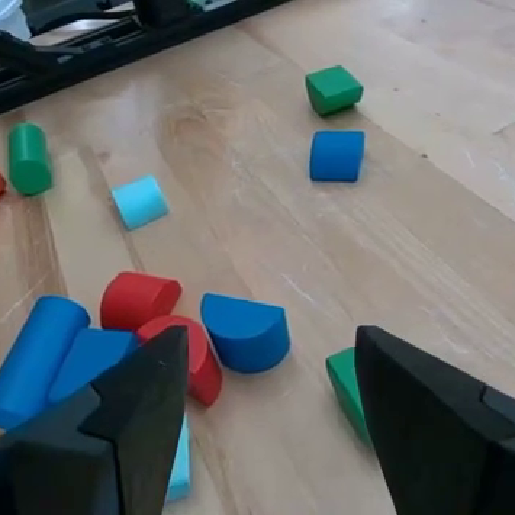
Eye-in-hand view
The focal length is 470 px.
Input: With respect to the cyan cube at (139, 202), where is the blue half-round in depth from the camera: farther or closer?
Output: closer
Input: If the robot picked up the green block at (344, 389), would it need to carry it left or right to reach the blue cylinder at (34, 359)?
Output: left
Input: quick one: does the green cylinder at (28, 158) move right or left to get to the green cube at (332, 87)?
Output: right
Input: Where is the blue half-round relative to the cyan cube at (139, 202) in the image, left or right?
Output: right
